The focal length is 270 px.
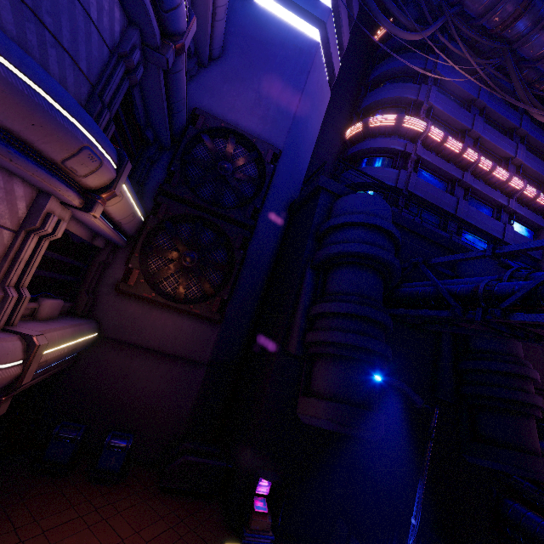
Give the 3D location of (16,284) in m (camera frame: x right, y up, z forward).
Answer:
(-5.67, -0.27, 6.04)

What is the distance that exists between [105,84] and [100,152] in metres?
2.09

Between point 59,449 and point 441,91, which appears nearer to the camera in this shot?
point 59,449

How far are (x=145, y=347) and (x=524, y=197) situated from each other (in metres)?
30.2

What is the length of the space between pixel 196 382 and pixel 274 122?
12770 millimetres

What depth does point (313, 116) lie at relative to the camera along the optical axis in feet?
53.1

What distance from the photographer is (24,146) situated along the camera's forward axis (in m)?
4.78

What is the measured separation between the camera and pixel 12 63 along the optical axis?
4.08 meters

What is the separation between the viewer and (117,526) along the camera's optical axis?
7520 mm

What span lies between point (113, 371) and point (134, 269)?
409 cm

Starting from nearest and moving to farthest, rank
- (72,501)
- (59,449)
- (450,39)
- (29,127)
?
(29,127), (72,501), (59,449), (450,39)

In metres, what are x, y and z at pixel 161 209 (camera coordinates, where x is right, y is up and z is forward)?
(-4.39, 2.47, 10.77)

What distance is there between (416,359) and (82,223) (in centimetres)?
1388

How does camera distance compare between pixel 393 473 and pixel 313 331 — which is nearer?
pixel 313 331

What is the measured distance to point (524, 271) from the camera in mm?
7914

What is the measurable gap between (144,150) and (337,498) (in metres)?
15.4

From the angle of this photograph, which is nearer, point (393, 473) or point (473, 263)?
point (393, 473)

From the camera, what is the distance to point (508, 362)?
10633 millimetres

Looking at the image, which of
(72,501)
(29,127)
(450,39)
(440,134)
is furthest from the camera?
(450,39)

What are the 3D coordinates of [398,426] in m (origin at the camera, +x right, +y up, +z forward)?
(5.20, -6.36, 11.21)

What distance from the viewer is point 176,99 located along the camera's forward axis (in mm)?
9703

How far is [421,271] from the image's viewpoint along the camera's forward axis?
13.1 metres

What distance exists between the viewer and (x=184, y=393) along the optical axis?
11.2 m
